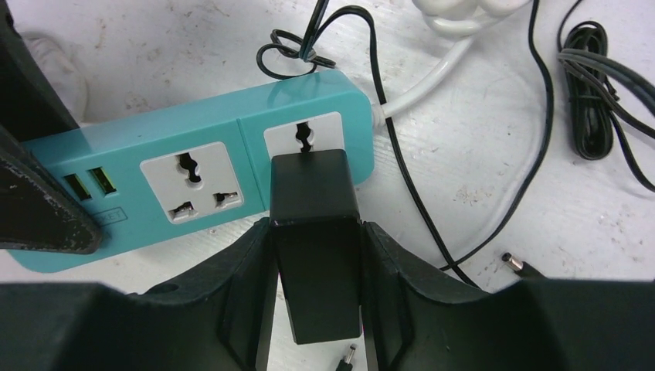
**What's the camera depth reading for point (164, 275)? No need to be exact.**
The camera is separated from point (164, 275) by 209 mm.

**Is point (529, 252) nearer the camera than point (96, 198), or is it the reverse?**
Of point (529, 252) and point (96, 198), the shallower in depth is point (96, 198).

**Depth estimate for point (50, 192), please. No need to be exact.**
The depth of point (50, 192) is 117 mm.

